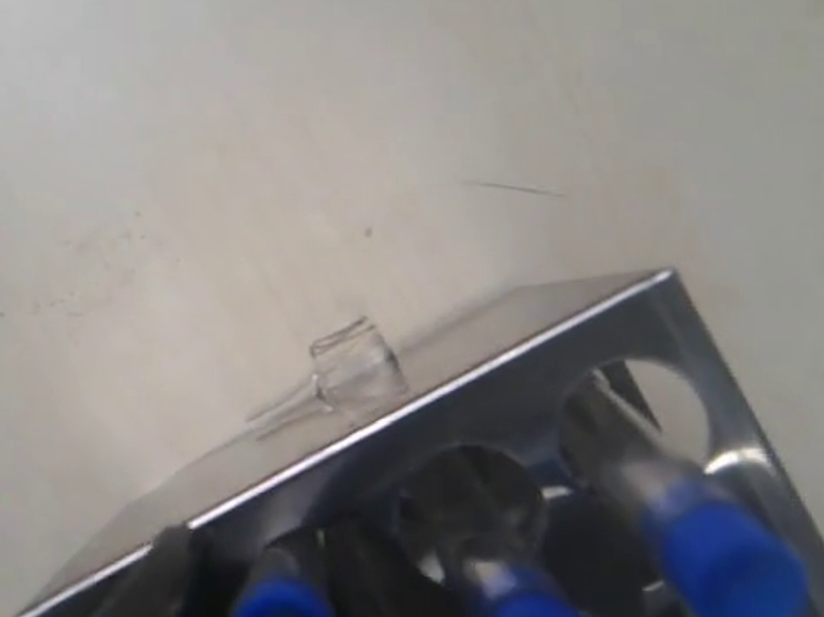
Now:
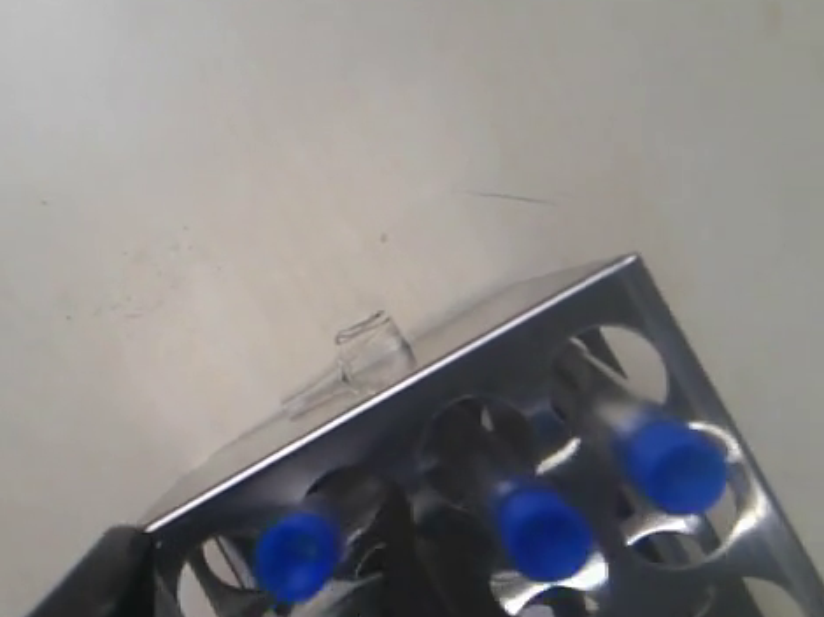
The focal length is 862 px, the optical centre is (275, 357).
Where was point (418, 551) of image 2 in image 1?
on the gripper
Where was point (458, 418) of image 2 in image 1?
[446, 467]
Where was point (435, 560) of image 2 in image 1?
on the gripper
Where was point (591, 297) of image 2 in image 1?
[616, 321]
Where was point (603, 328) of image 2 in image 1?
[630, 361]
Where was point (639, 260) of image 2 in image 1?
[674, 276]
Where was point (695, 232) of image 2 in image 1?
[728, 233]
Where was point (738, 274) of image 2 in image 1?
[777, 283]
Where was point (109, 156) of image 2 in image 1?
[51, 129]
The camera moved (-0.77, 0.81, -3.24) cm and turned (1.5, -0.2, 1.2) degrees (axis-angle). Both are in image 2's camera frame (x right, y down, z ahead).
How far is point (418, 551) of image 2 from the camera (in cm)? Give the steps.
Match in image 1: it moves with the camera, so can't triangulate
Depth ≈ 10.7 cm
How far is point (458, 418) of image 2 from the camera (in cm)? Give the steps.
Match in image 1: (446, 467)
Lens distortion: small
Corrected for the turn = (446, 467) rotated by (-1.5, 0.2, -1.2) degrees = (452, 486)
Parallax in y = 486 − 418 = 68 px
Pixels from centre = 486 − 357 = 129 px
Depth = (focal length × move down − pixels from centre × move ahead) / parallax = (862 × 0.81 − 129 × (-3.24)) / 68 = (698.22 − (-417.96)) / 68 = 1116.18 / 68 = 16.4 cm
